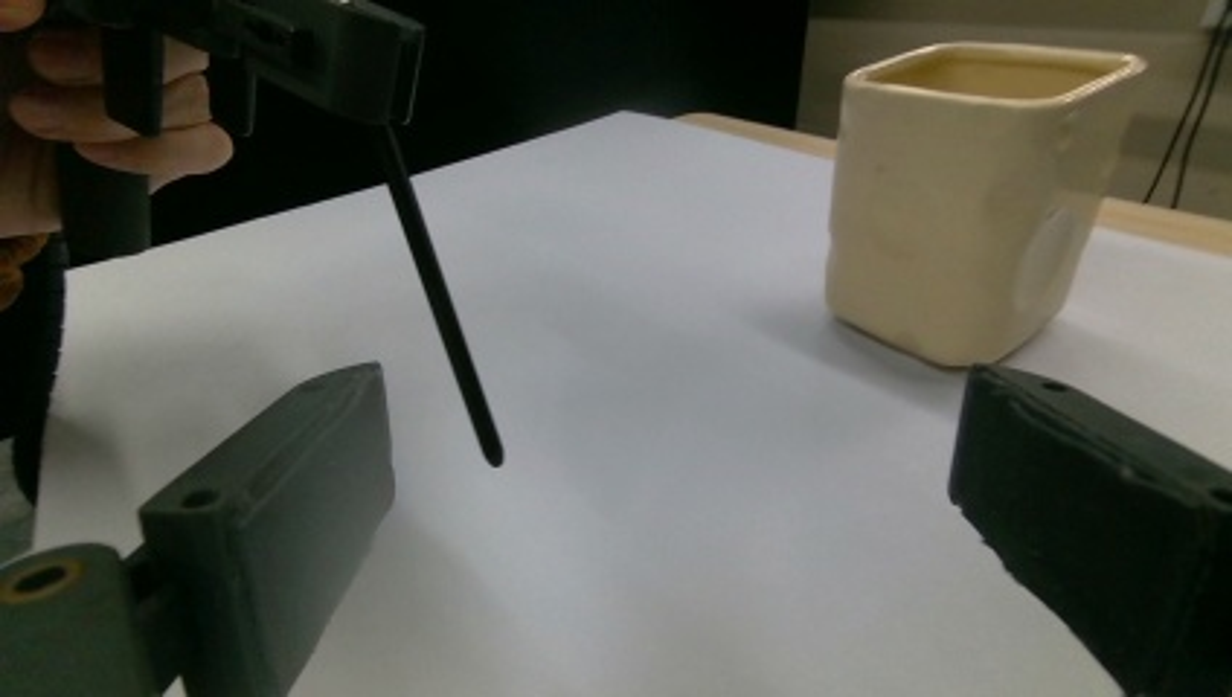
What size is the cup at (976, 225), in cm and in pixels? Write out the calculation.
True size: about 13.4 cm
Opposite edges: (961, 363), (997, 43)
Size in the image = sqrt((997 - 961)^2 + (363 - 43)^2) = 322 px
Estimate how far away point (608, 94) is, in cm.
106.2
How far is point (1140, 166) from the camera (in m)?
1.18
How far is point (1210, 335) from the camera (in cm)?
26.1
